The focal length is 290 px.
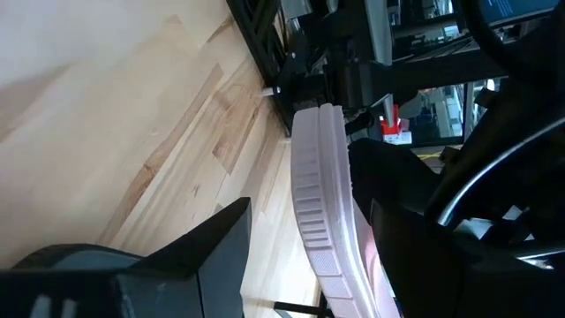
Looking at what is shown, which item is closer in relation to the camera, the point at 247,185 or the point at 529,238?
the point at 529,238

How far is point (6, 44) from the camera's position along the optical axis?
16.9 cm

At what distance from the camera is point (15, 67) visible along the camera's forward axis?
17.2 cm

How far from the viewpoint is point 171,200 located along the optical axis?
27.4 cm

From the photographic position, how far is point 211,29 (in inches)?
13.70

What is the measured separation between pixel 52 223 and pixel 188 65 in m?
0.195

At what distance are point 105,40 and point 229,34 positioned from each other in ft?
0.613

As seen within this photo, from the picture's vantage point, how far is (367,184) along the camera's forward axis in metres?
0.181

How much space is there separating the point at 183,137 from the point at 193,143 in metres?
0.016

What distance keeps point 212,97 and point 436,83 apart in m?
0.291

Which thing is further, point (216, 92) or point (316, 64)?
point (316, 64)

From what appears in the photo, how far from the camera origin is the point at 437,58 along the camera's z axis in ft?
1.219

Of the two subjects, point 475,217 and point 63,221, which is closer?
point 475,217

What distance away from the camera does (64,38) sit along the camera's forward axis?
198mm

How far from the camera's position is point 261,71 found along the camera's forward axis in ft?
1.477

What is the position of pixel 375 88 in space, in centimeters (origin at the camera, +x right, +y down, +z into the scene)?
(12.6, -10.4, 41.7)

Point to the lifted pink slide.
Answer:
[314, 203]

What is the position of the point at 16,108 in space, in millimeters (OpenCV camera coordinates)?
(-165, -31, 171)
